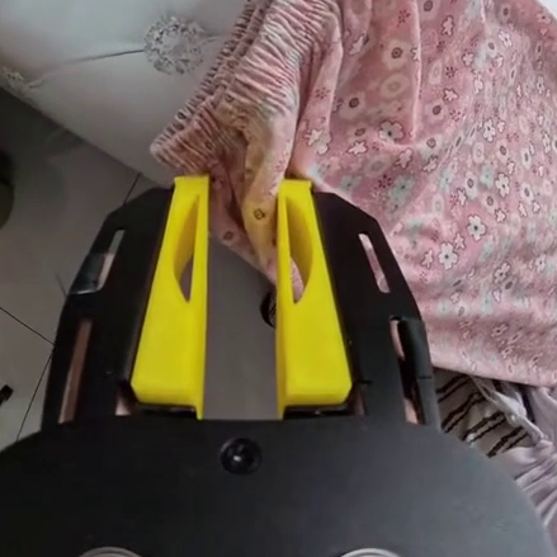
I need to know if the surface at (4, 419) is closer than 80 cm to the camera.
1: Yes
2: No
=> 2
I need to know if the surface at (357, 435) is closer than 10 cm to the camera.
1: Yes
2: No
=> 1
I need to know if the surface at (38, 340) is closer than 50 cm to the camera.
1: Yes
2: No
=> 2
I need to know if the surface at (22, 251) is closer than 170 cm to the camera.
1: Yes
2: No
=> 1
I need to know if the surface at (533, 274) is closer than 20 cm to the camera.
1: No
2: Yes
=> 1
